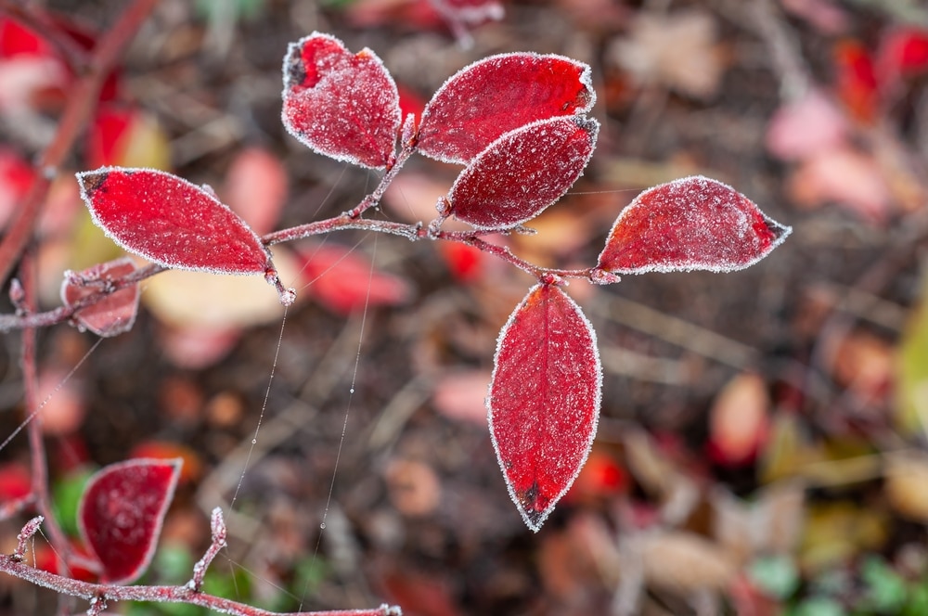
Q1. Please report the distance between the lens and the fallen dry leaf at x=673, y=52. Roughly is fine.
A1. 49 cm

